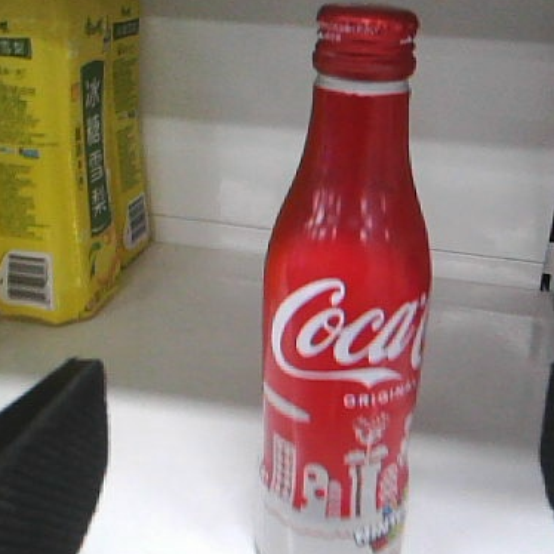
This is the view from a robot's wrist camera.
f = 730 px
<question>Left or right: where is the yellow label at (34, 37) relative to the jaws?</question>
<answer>Left.</answer>
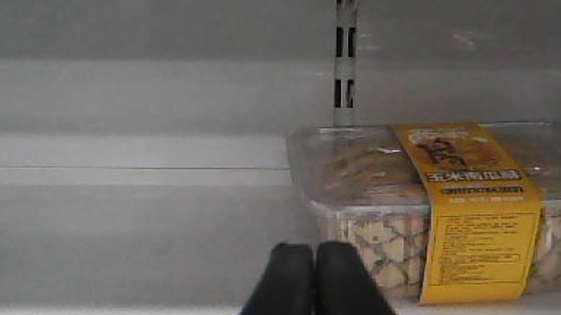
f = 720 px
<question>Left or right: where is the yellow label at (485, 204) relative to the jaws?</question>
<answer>Right.</answer>
